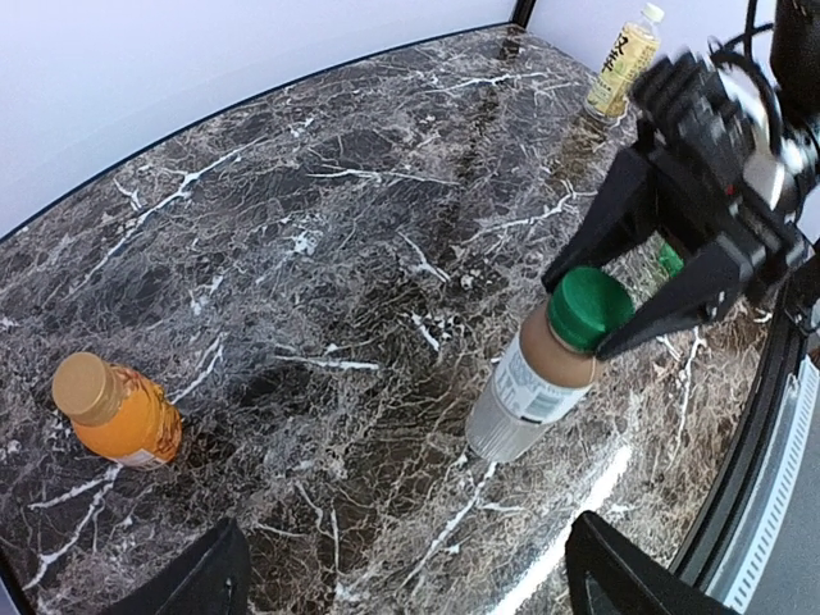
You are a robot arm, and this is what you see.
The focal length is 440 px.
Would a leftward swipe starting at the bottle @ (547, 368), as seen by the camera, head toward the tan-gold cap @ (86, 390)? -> yes
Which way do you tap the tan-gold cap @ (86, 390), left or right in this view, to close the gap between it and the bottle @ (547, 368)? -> right
